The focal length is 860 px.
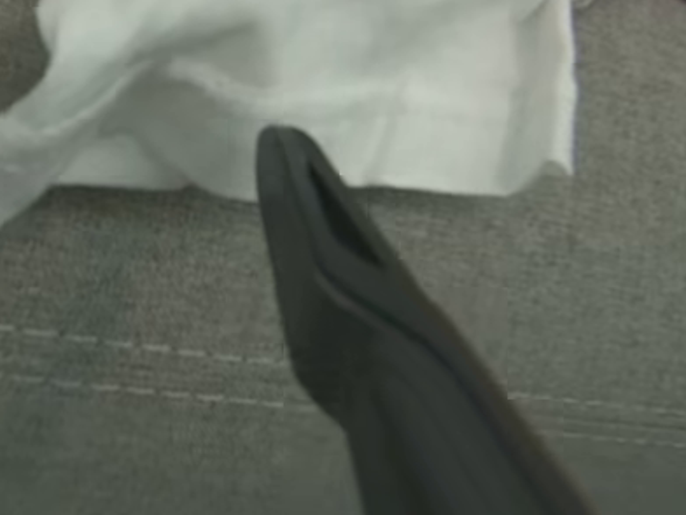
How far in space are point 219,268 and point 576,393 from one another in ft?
0.28

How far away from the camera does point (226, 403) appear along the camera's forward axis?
5.49 inches

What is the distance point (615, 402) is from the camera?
19.3 cm

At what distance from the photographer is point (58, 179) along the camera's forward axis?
0.11 meters

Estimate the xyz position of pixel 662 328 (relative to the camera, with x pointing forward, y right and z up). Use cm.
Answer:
(19.4, 5.8, -1.2)

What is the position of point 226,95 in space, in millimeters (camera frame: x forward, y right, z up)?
(111, -14, 21)

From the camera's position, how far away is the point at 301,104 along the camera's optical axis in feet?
0.40

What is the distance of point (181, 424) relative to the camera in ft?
0.45

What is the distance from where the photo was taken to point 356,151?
133 mm

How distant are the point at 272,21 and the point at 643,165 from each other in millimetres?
102

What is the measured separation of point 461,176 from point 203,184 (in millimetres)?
42

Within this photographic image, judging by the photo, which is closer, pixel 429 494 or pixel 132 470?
pixel 429 494

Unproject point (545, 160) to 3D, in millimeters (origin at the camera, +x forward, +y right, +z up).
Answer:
(143, 29, 15)

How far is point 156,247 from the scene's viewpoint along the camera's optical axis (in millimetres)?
124

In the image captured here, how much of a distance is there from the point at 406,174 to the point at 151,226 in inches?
1.58

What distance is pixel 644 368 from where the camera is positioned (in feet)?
0.64

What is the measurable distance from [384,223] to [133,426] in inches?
2.00

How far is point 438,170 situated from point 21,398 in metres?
0.07

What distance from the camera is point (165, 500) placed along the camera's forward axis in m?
0.14
